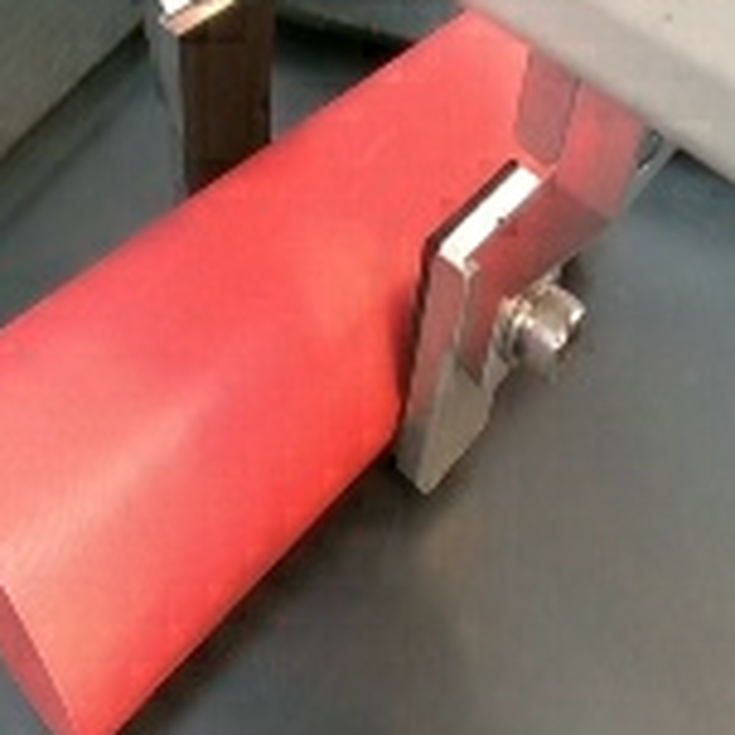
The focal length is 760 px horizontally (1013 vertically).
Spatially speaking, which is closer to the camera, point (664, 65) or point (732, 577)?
point (664, 65)

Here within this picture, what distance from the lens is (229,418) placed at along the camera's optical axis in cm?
11.5

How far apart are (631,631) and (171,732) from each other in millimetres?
78

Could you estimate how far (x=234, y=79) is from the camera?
15.5 centimetres

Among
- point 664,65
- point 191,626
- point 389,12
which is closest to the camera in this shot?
point 664,65

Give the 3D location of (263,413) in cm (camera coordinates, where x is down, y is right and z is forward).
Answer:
(0.5, -1.6, 11.9)

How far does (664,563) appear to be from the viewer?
14.1cm

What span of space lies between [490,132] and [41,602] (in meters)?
0.113

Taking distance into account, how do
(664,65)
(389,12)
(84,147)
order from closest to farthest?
(664,65)
(84,147)
(389,12)

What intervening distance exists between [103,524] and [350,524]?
0.051m

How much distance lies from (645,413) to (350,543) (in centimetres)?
6.8

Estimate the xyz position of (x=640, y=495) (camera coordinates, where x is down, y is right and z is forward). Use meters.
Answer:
(0.019, 0.052, 0.150)

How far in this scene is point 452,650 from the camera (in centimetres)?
12.6

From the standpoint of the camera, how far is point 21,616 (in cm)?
9.3

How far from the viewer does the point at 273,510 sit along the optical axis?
121 millimetres

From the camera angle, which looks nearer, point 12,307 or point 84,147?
point 12,307

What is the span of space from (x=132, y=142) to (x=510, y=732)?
152mm

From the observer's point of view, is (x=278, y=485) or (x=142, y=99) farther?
(x=142, y=99)

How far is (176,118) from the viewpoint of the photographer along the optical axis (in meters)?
0.155

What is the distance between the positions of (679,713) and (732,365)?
71 millimetres

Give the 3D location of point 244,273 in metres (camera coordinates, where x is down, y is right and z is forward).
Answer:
(-0.012, -0.021, 0.127)

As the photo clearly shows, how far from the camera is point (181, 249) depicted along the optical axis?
0.128 meters

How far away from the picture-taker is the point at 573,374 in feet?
0.553
